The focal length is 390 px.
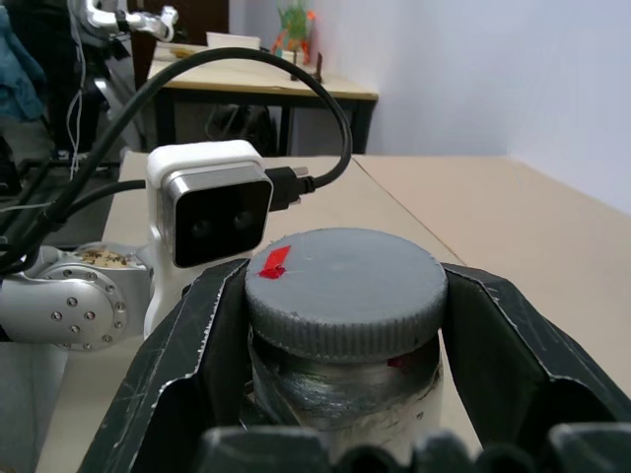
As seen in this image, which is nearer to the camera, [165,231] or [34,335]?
[165,231]

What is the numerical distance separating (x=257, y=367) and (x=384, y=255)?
0.040 meters

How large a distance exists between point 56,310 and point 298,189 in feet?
0.505

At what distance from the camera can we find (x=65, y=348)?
0.234m

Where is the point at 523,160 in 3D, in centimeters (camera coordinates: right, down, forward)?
(42.8, -14.9, 77.5)

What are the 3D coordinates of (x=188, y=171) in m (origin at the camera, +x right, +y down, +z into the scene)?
(-0.047, -0.024, 0.150)

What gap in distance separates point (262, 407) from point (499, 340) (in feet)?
0.181

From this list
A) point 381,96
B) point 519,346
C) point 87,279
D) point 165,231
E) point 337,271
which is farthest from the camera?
point 381,96

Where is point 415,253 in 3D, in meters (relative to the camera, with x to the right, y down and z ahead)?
(0.027, 0.005, 0.098)

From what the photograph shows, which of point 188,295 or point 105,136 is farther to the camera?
point 105,136

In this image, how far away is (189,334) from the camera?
6.6 centimetres

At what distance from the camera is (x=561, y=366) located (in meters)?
0.060

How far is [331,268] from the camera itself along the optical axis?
0.092 metres

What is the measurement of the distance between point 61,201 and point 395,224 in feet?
1.342

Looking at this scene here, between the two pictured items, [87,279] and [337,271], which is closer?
[337,271]

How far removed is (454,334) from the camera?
8.6cm

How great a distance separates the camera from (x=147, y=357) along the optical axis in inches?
2.49

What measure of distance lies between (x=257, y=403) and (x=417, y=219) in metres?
0.466

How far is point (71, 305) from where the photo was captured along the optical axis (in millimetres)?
219

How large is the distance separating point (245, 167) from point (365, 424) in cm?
11.1

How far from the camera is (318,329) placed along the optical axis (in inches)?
2.95

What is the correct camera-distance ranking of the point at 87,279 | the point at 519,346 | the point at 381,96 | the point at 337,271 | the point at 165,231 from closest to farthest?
the point at 519,346, the point at 337,271, the point at 165,231, the point at 87,279, the point at 381,96

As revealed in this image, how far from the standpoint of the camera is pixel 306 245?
103 mm
